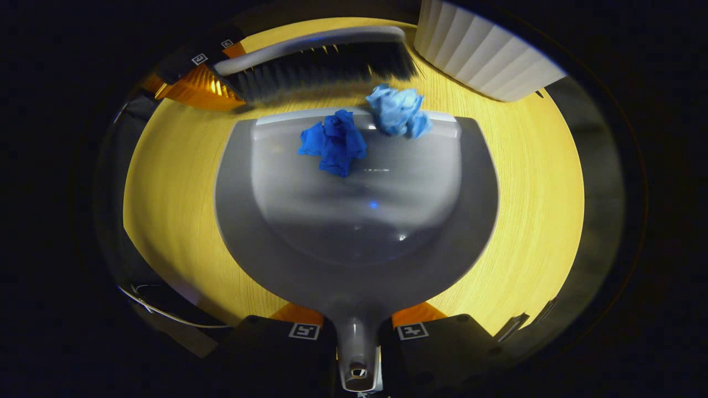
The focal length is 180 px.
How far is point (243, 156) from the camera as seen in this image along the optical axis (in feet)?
0.415

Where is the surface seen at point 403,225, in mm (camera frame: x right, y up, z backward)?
(37, -20, -132)

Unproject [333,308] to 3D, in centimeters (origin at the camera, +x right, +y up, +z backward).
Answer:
(-1.4, -7.6, -9.4)

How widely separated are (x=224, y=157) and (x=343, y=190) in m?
0.101

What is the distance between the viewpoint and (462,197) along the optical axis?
12.7cm

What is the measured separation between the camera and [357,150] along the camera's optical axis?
13.0cm

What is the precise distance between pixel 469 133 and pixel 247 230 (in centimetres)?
20.5

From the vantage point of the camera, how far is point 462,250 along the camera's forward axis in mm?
101

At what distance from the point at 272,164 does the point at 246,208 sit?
0.048 m

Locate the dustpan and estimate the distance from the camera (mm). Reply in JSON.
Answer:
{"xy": [354, 242], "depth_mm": 133}

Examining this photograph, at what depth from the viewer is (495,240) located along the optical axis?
12.8cm

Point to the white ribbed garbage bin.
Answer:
(482, 56)

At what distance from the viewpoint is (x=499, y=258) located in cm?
12.7

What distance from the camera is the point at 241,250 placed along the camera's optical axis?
99mm

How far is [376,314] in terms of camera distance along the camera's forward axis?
8.8 centimetres

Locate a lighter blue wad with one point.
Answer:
(397, 109)

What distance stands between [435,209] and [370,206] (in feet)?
0.175

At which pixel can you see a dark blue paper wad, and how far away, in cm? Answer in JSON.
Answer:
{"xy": [334, 142], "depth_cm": 13.0}
